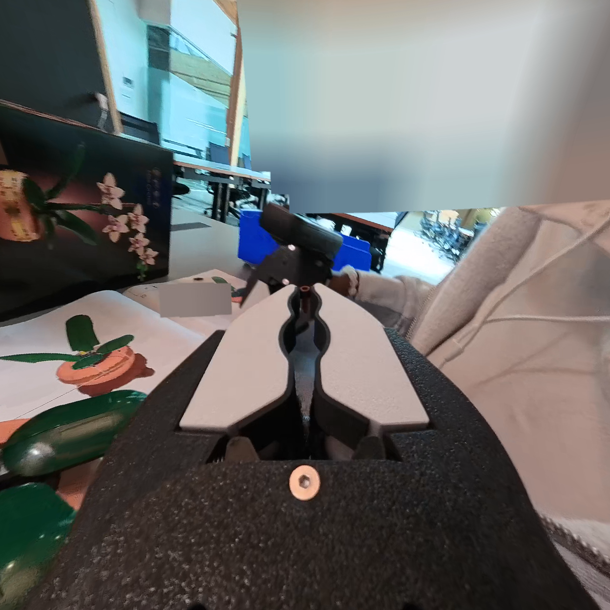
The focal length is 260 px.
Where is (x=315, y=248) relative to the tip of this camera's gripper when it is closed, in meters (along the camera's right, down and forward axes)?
(0.009, -0.046, 0.102)

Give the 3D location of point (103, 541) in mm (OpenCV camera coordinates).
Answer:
(-34, 40, 43)

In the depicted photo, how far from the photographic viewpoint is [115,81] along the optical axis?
13.202 feet

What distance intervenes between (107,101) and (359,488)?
21.97 inches

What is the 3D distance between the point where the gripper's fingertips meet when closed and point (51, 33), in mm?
472

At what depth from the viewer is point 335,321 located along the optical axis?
0.099 m

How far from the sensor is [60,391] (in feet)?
0.678

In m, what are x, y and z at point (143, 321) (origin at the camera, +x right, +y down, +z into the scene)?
(-0.195, 0.020, 0.308)

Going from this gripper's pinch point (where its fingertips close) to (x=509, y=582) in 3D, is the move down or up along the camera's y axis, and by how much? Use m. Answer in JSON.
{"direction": "down", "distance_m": 0.050}

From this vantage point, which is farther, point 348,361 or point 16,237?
point 16,237

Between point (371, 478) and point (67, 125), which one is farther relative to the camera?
point (67, 125)

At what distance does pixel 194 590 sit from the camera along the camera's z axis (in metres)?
0.038

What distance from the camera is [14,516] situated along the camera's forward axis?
0.118 metres

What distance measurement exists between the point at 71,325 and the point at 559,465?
0.439 meters

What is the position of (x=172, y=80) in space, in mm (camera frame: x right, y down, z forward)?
(-2274, -3833, 4377)

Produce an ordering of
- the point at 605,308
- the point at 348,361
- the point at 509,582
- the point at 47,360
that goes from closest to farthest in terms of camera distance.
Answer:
the point at 509,582 → the point at 348,361 → the point at 605,308 → the point at 47,360

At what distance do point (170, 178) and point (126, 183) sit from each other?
0.069 m

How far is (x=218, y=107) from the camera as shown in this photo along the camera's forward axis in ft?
15.705

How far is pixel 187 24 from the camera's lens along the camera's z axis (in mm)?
4035

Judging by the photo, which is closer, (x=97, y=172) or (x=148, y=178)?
(x=97, y=172)

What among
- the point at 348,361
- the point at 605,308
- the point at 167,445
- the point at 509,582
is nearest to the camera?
the point at 509,582

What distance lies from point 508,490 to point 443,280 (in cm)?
34.5

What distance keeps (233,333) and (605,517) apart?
231 mm

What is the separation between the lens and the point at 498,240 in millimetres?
287

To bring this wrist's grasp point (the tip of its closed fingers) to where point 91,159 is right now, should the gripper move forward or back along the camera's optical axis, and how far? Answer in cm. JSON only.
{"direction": "forward", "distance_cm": 12.6}

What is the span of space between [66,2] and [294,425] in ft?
1.874

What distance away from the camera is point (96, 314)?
29.7 centimetres
